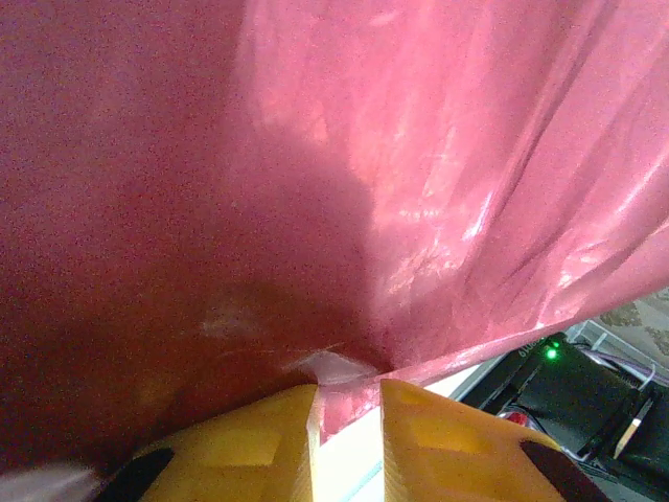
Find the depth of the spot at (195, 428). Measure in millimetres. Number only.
71
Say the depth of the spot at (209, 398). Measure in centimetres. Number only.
7.6
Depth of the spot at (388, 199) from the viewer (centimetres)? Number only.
7.7
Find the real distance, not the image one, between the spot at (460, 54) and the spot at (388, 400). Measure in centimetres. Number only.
6.4
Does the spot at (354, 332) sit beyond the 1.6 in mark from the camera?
Yes
